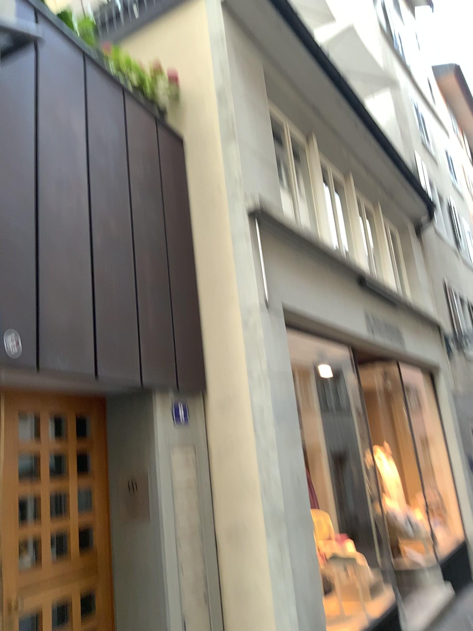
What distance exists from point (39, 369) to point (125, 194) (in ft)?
4.93

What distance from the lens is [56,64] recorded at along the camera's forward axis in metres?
3.28

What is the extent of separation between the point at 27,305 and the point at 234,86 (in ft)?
10.4

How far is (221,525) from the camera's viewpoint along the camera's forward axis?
3859 mm

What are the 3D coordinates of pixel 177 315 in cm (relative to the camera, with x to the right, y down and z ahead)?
(-45, 1, 396)

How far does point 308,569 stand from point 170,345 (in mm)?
1805

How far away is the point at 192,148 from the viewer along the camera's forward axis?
4.68 m

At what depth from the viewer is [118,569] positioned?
11.1ft

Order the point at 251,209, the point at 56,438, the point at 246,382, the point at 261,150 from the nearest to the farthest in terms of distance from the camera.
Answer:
the point at 56,438
the point at 246,382
the point at 251,209
the point at 261,150

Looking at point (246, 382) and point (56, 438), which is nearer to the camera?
point (56, 438)

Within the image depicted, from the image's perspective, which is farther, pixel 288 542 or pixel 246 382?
pixel 246 382

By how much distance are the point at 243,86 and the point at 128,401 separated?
10.3ft

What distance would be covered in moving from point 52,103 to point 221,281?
5.86 ft

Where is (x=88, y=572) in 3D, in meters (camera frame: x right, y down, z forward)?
(-0.92, 1.60, 3.28)

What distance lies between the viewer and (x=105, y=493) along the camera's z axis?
352 centimetres

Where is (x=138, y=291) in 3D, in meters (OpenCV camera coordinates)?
(-0.67, -0.15, 3.56)

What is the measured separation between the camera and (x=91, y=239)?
3.21 m

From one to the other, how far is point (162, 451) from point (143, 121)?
8.22 feet

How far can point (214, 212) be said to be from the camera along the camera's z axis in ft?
14.5

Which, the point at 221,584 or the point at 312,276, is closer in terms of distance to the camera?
the point at 221,584

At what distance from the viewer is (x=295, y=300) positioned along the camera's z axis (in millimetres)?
4590

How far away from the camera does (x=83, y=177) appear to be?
10.7ft

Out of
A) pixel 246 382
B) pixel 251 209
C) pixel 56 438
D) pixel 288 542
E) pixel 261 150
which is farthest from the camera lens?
pixel 261 150
